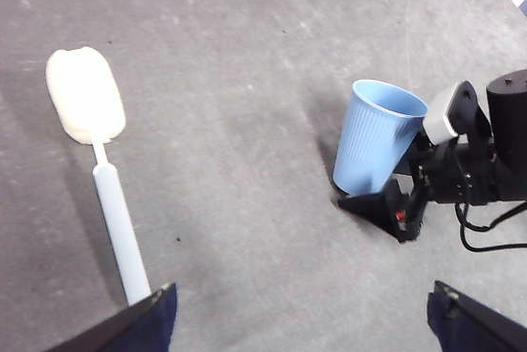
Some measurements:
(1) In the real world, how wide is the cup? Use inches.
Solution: 2.8 in
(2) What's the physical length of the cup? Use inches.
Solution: 4.8 in
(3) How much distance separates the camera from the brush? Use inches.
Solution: 14.6 in
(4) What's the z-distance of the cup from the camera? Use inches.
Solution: 16.9 in
